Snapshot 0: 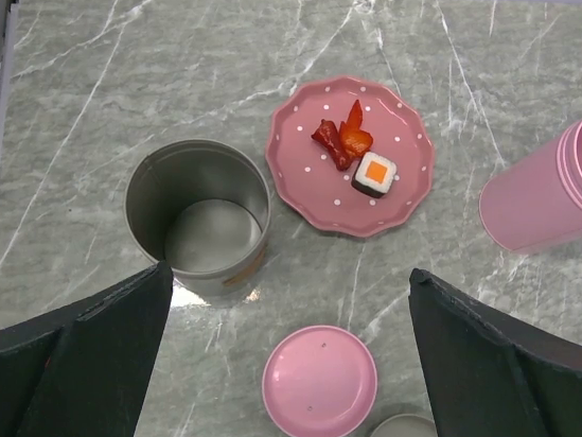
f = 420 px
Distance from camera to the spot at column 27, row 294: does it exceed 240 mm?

Yes.

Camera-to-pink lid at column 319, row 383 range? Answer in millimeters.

Approx. 418 mm.

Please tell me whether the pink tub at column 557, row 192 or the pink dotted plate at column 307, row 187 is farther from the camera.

The pink dotted plate.

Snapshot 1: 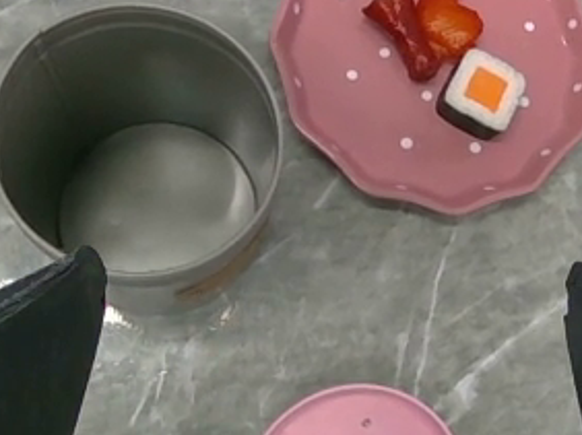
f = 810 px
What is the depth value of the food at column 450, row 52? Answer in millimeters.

Approx. 461 mm.

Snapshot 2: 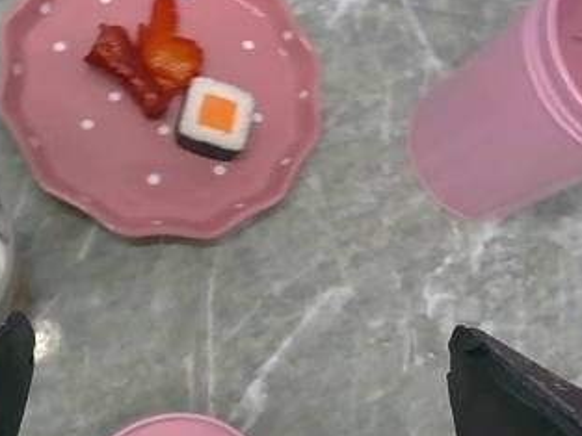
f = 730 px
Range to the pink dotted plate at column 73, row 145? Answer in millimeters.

Approx. 427 mm.

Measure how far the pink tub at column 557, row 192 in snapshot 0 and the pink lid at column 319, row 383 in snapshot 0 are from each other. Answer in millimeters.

Approx. 294 mm.

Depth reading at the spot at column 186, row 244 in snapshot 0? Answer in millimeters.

Approx. 445 mm.

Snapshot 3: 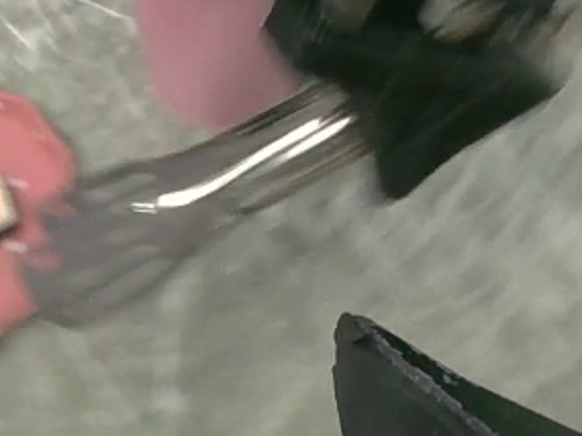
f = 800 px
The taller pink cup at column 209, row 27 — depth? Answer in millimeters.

Approx. 435 mm.

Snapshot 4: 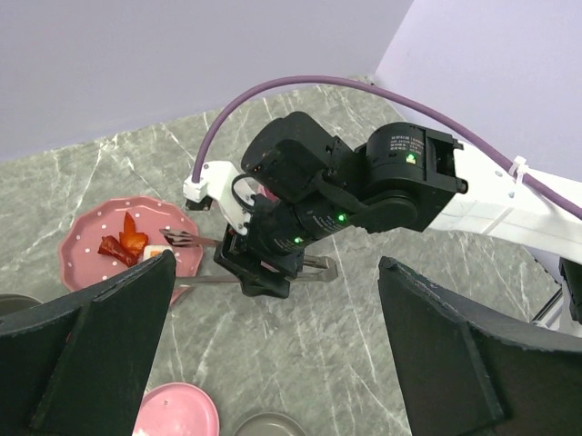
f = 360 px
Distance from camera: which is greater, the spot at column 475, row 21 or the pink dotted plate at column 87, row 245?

The spot at column 475, row 21.

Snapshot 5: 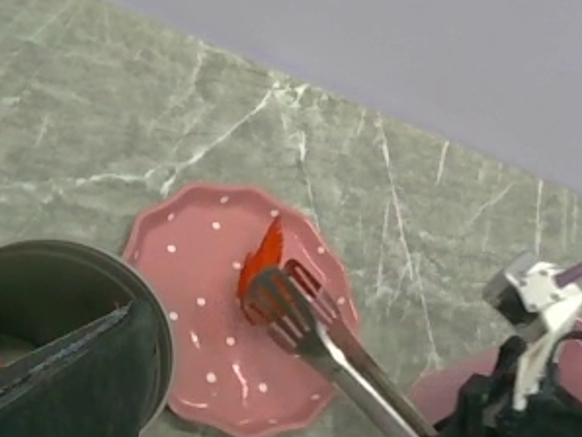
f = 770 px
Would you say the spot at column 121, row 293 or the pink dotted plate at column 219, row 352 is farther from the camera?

The pink dotted plate at column 219, row 352.

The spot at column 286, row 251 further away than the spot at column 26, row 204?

Yes.

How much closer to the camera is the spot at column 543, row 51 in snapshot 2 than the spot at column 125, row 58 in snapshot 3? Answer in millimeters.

177 mm.

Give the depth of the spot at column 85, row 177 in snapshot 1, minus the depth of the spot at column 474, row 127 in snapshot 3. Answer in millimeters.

160 mm.

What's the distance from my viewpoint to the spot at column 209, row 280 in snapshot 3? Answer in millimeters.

Approx. 491 mm.

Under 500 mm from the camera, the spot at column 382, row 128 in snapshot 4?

Yes.

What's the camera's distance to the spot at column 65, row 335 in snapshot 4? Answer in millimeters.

Approx. 78 mm.

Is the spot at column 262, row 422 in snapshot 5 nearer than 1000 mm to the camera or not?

Yes.

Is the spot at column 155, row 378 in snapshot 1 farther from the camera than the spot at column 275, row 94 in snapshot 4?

No.

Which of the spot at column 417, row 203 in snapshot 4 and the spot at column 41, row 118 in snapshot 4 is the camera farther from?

The spot at column 41, row 118 in snapshot 4.

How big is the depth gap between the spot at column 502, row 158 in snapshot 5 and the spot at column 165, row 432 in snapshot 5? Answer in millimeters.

Approx. 333 mm.

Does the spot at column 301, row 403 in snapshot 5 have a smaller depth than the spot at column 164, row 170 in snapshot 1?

No.

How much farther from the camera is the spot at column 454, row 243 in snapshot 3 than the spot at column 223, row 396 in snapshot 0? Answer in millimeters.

96 mm.

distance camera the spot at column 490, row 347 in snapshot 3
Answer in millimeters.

Approx. 483 mm.

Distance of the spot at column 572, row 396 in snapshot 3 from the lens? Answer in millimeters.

Approx. 474 mm.

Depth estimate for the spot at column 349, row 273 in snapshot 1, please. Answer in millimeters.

Approx. 453 mm.

